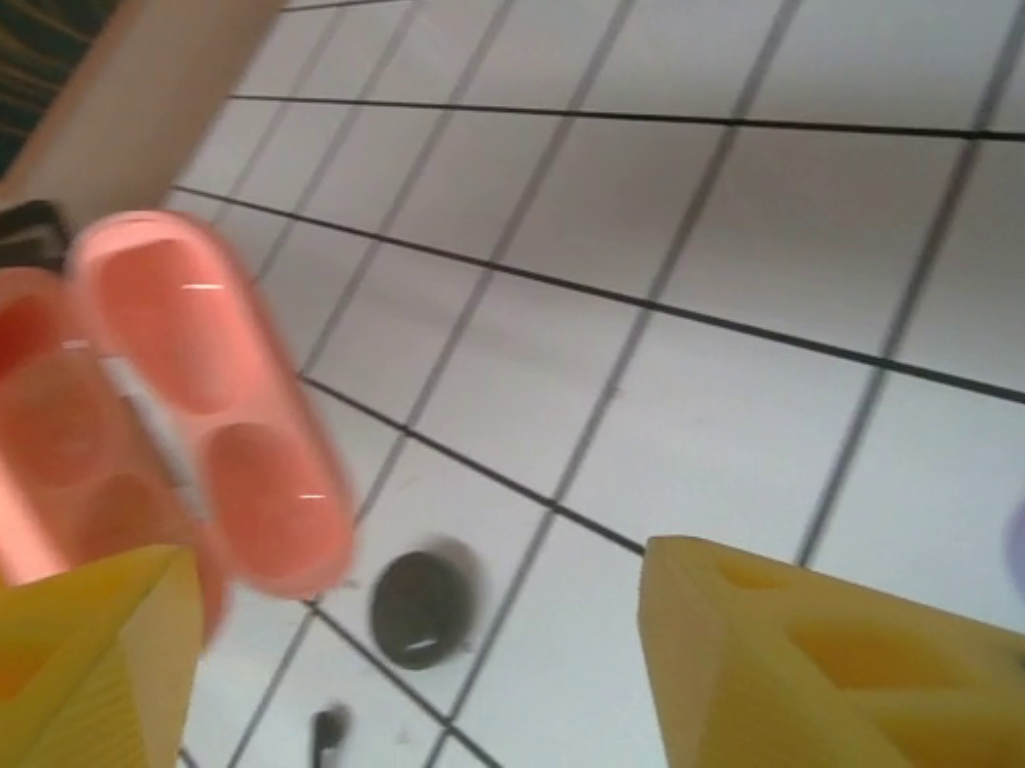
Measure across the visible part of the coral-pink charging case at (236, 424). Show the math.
Actual size ≈ 6.0 cm
Edges: (118, 215), (328, 586)
Apparent size = √((328 − 118)² + (586 − 215)²) = 426 px
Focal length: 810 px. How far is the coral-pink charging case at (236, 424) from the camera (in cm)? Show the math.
Distance = focal length × actual size ÷ apparent size = 810 × 6.0 ÷ 426 = 11.4 cm
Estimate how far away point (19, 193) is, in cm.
72.4
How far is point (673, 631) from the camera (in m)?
0.083
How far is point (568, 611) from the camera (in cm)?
32.4
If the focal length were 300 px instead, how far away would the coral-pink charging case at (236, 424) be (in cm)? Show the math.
Distance = focal length × actual size ÷ apparent size = 300 × 6.0 ÷ 426 = 4.2 cm
